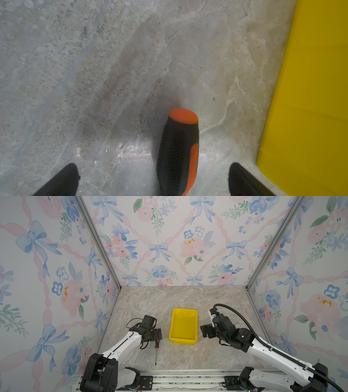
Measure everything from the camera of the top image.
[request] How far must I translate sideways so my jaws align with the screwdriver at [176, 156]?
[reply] 0.7 inches to the right.
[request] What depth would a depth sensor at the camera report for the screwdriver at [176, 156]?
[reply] 4.5 inches.
